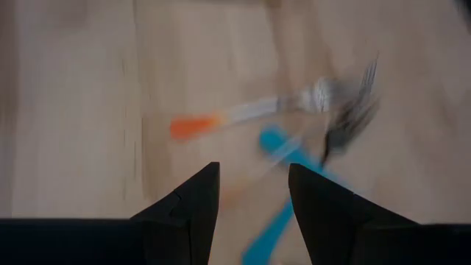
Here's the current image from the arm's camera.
To line up with the blue-handled fork seen at (274, 140), the gripper should sidestep right.
The side of the image the blue-handled fork seen at (274, 140) must move toward to reach the dark fork seen at (349, 117) is the right.
On the horizontal axis of the image, the gripper is positioned relative to the orange-handled fork seen at (220, 121) on the right.
